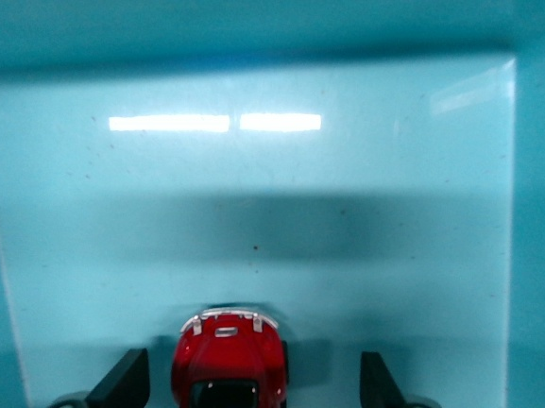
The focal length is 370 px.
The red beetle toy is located 3 centimeters from the end effector's fingertips.
